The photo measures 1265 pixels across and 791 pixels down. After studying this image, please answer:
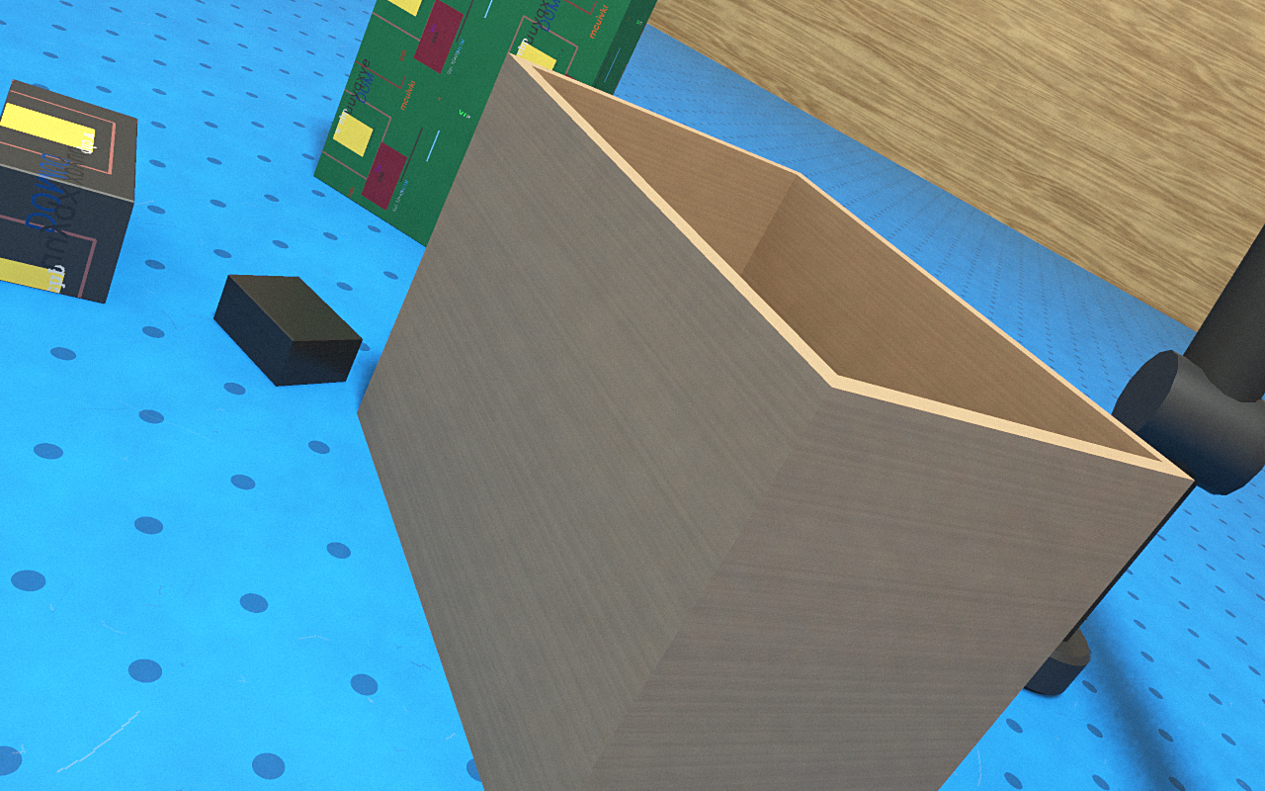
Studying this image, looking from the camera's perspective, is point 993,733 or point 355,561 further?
point 993,733

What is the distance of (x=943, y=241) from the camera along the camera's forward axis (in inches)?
93.85

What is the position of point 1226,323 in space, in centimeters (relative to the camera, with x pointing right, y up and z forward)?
(35.7, 4.3, 62.1)

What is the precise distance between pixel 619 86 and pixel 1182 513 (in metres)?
1.351

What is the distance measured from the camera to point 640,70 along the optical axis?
8.196ft

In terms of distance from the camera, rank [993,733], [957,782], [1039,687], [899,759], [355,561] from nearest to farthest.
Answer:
[899,759]
[355,561]
[957,782]
[993,733]
[1039,687]

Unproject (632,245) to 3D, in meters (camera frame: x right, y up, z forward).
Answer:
(0.000, 0.056, 0.384)

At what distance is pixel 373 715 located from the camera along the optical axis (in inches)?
16.05

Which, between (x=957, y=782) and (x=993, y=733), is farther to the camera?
(x=993, y=733)

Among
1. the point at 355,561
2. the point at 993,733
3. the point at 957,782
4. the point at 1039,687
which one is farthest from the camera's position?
the point at 1039,687

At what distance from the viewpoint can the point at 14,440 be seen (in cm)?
44.6

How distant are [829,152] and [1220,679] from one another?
2214 mm

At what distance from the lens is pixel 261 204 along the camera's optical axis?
78.1 centimetres

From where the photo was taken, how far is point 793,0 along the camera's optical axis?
3539 mm

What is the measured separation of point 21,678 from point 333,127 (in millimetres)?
605

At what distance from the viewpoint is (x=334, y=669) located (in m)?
0.419

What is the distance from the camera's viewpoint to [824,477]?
308mm

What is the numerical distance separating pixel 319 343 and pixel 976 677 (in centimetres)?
38.2

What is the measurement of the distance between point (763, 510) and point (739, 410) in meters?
0.032

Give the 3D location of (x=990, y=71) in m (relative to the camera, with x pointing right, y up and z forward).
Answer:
(1.173, 1.060, 3.381)

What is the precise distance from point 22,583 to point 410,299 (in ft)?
0.774

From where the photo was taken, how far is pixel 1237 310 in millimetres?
619
